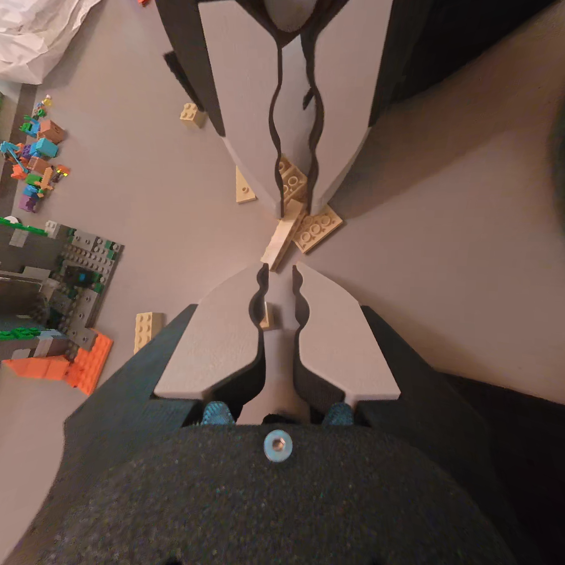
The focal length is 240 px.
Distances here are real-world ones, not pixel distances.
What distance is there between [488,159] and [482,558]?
0.559 ft

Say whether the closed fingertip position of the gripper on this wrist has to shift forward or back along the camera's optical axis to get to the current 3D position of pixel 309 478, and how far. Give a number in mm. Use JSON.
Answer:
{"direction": "back", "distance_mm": 99}

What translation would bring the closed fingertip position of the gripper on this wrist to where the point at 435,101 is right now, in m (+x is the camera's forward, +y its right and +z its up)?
(0.005, 0.097, 0.105)

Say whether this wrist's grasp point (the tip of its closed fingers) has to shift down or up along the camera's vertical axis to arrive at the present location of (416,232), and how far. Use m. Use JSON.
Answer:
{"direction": "up", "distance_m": 0.020}

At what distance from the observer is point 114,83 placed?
0.912 feet

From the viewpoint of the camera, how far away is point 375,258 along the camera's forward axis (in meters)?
0.145

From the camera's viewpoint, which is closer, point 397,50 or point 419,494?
point 419,494

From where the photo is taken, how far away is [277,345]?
156 mm

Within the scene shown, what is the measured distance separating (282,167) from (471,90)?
0.121 m

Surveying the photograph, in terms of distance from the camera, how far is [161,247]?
207 millimetres

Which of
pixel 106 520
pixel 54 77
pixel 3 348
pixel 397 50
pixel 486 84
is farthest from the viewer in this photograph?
pixel 54 77

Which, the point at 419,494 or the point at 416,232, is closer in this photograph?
the point at 419,494

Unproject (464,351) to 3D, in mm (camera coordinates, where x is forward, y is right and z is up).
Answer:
(121, 93, -35)

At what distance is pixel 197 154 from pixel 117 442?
222 millimetres

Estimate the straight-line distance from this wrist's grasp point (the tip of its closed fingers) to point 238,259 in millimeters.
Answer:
48

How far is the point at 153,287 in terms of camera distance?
0.660 feet

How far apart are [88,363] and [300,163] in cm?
24.2

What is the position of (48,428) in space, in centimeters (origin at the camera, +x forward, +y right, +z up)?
(21.3, -21.1, -13.1)

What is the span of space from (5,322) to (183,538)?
0.930 feet

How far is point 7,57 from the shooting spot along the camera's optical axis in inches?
13.33

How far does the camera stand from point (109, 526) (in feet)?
0.127

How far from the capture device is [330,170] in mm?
123

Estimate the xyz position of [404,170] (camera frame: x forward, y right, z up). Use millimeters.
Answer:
(148, 76, 70)

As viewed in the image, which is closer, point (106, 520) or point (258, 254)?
point (106, 520)

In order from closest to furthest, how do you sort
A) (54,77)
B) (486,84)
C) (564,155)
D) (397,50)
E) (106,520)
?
(106,520) < (397,50) < (564,155) < (486,84) < (54,77)

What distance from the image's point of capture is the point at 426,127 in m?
0.148
